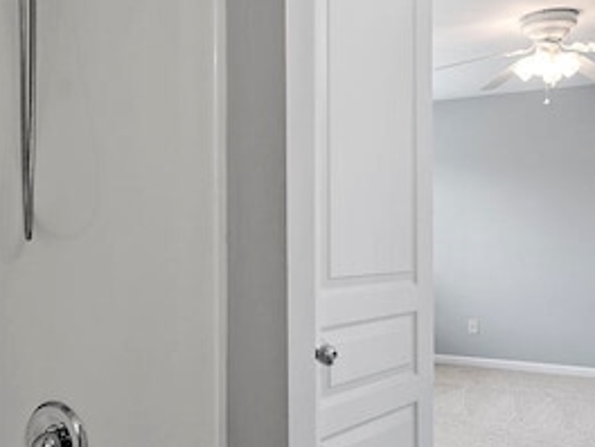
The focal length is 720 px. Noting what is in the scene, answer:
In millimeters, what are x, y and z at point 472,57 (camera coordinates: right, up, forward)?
(1300, 1248, 5728)

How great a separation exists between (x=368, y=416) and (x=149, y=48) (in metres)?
1.09

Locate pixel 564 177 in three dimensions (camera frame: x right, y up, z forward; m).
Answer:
(2.38, 0.40, 6.86)

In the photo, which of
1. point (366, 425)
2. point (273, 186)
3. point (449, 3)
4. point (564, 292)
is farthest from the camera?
point (564, 292)

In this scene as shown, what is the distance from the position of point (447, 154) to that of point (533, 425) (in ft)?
10.6

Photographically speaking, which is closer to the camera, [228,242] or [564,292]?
[228,242]

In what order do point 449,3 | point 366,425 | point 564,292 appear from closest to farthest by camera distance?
point 366,425 → point 449,3 → point 564,292

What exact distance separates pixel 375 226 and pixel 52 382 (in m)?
0.92

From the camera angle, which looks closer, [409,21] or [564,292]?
[409,21]

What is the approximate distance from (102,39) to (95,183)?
0.93ft

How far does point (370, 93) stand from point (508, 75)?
3.26m

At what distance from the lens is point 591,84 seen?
6.72 meters

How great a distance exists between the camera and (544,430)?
4.82m

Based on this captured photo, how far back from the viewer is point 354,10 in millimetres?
1863

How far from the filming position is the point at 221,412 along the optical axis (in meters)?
1.30

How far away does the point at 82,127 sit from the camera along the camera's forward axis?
1.42 metres

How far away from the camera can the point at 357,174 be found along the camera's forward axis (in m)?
1.86

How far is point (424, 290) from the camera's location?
2.17 meters

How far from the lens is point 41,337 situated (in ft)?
4.79

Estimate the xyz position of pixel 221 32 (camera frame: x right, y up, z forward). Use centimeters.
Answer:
(-14, 35, 133)

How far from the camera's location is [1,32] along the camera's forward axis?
60.6 inches

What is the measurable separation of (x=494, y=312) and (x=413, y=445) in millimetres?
5250

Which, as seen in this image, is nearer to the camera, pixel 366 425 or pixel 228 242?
pixel 228 242
